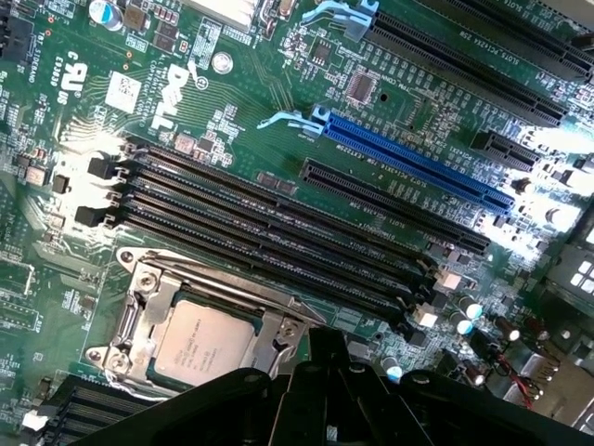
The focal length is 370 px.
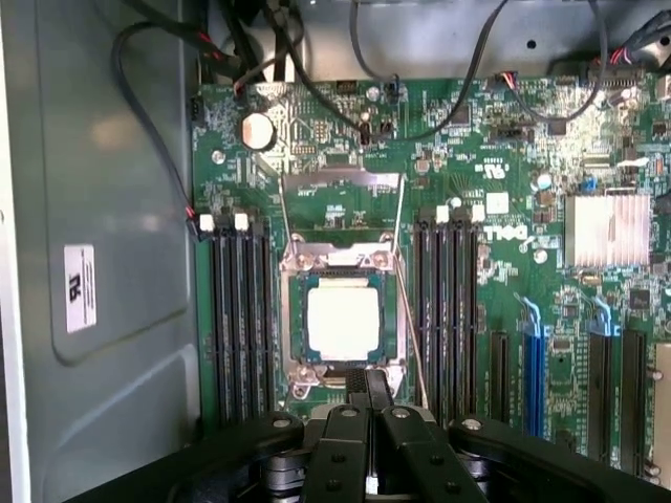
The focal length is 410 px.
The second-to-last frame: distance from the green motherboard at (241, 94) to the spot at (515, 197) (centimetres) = 13.1
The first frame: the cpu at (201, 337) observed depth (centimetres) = 16.9
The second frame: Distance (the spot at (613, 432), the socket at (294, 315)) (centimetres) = 21.2
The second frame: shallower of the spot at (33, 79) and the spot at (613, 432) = spot at (33, 79)
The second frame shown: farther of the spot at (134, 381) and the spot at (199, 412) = spot at (199, 412)
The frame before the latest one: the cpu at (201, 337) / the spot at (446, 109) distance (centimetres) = 14.8
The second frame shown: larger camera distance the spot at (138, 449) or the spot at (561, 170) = spot at (561, 170)
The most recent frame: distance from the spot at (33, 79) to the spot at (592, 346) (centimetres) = 30.0
